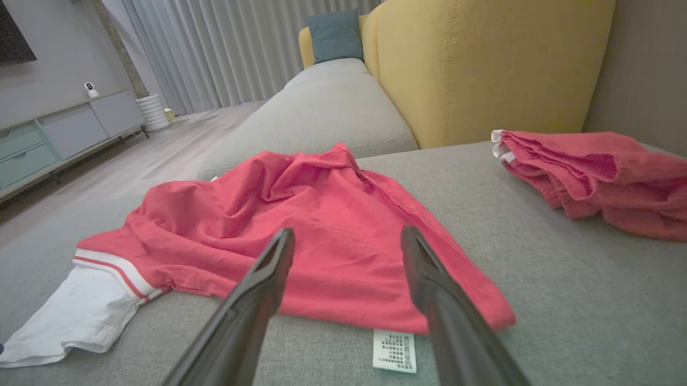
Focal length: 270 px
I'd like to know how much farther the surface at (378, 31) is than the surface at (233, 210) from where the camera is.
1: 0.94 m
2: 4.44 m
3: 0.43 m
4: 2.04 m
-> 1
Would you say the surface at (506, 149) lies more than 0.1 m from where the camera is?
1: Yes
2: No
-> 1
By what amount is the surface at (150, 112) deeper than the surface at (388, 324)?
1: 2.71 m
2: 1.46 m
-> 1
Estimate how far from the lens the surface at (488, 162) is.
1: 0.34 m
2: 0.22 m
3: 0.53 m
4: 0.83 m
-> 1
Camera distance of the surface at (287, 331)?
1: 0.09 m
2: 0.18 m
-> 2
